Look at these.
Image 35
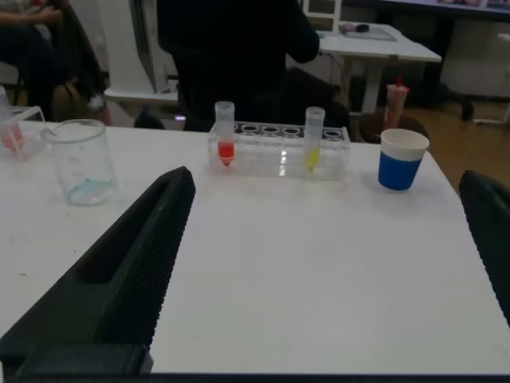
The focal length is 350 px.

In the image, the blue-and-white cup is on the right.
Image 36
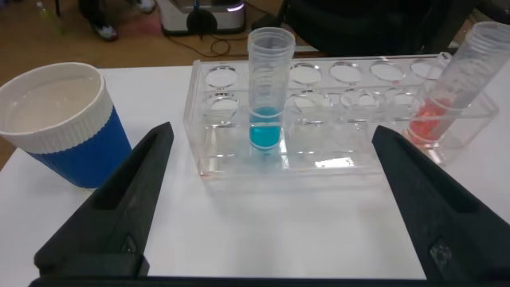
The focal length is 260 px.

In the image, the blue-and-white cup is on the left.
